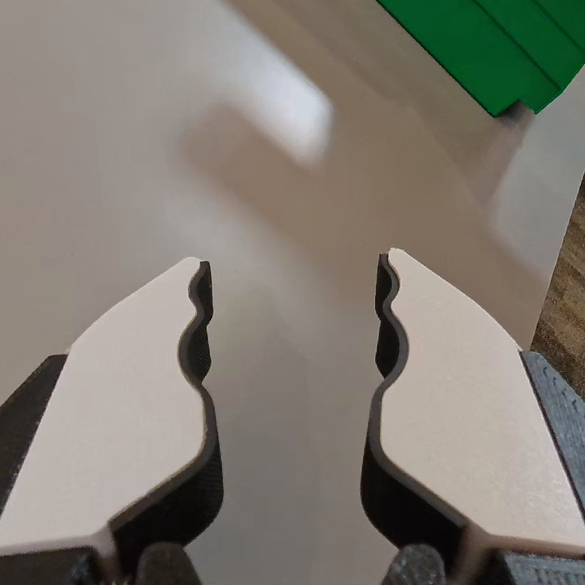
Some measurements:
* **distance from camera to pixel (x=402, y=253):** 123 mm
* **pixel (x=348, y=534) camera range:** 199 mm
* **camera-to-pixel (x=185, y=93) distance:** 257 mm
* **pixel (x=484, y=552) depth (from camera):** 61 mm
